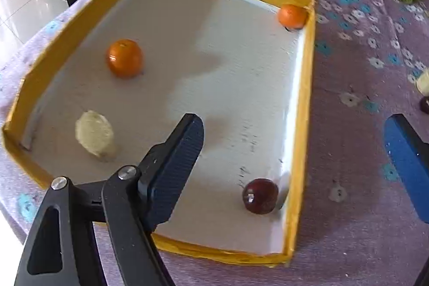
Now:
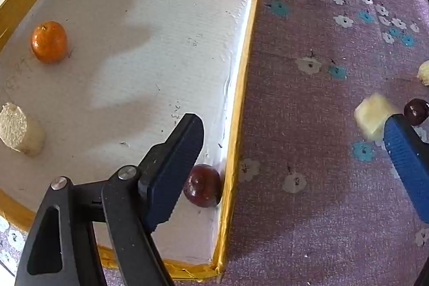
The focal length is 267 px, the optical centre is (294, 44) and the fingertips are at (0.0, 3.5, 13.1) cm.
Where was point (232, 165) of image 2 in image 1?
[300, 177]
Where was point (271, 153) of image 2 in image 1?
[320, 168]
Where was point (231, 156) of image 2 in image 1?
[298, 170]
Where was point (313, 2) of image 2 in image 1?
[351, 44]
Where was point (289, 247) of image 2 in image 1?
[332, 245]
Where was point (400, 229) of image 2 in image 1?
[417, 237]
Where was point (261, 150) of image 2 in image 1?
[312, 166]
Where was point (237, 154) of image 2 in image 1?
[304, 166]
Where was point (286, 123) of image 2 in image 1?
[332, 145]
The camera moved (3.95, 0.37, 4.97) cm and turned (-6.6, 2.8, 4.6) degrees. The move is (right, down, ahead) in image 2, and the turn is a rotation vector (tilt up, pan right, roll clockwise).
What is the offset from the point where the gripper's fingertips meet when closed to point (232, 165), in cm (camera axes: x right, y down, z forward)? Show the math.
Match in image 1: (300, 177)
Lens distortion: too large to triangulate
Estimated depth ≈ 14.1 cm
Right of the camera ≈ -3.6 cm
Down from the camera ≈ 7.1 cm
From the fingertips = (right, down, depth) − fingertips = (-3.6, 7.1, 14.1) − (0.0, 3.5, 13.1) = (-3.6, 3.6, 1.0) cm
Would the fingertips close on that exact spot? no
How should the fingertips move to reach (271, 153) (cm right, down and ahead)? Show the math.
Match in image 1: (320, 168)
Lens distortion: too large to triangulate
Estimated depth ≈ 19.5 cm
Right of the camera ≈ -1.8 cm
Down from the camera ≈ 8.5 cm
From the fingertips = (right, down, depth) − fingertips = (-1.8, 8.5, 19.5) − (0.0, 3.5, 13.1) = (-1.8, 5.0, 6.4) cm
Would the fingertips close on that exact spot? no
